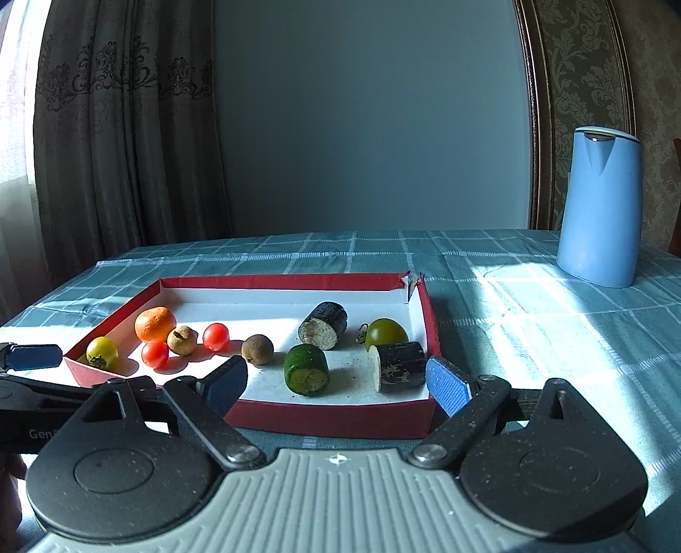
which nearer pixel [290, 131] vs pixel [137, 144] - pixel [137, 144]
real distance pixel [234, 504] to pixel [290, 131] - 1256 millimetres
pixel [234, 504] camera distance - 42 millimetres
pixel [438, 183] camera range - 1009 millimetres
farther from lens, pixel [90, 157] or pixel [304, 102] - pixel [304, 102]
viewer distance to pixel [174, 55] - 896 millimetres
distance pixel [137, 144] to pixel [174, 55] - 434 millimetres
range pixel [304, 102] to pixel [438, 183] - 583 millimetres
